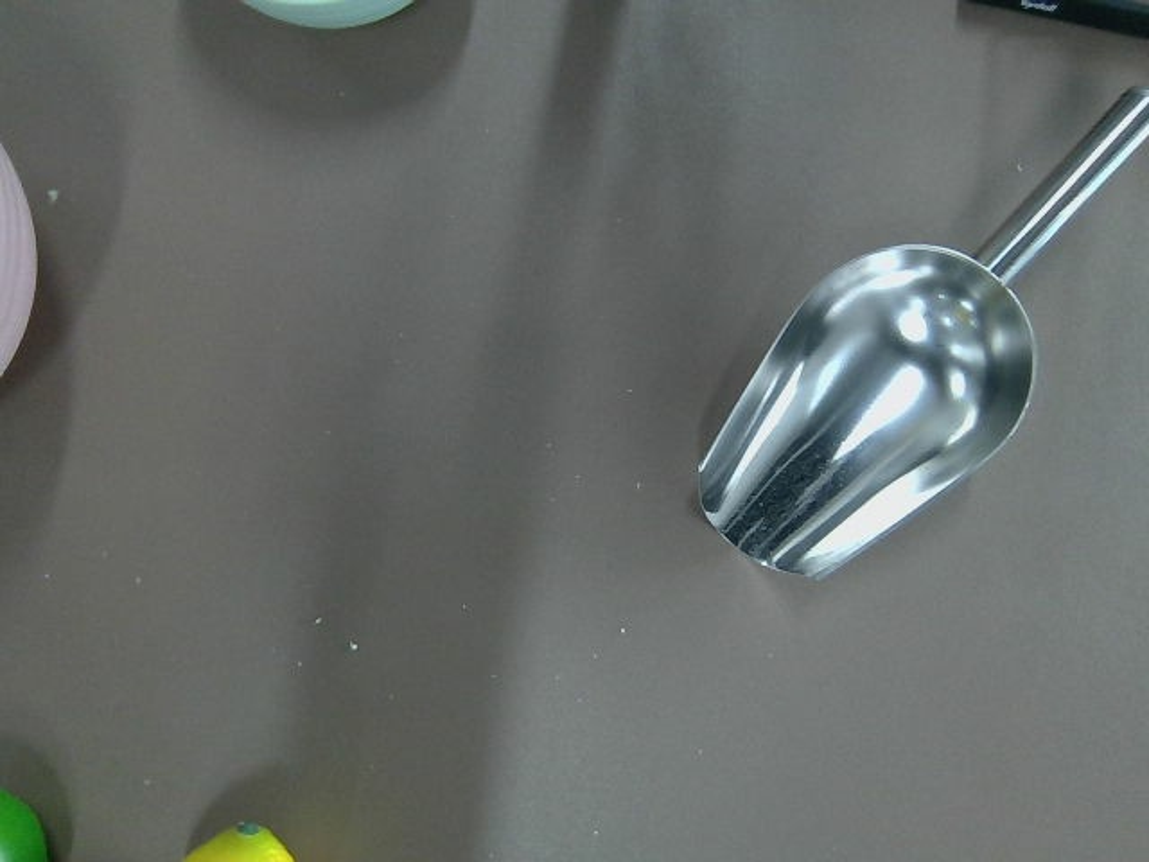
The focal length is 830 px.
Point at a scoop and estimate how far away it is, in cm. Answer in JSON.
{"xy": [894, 381], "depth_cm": 33.9}
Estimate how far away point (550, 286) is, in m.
0.371
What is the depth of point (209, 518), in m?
0.367
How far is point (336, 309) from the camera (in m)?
0.372
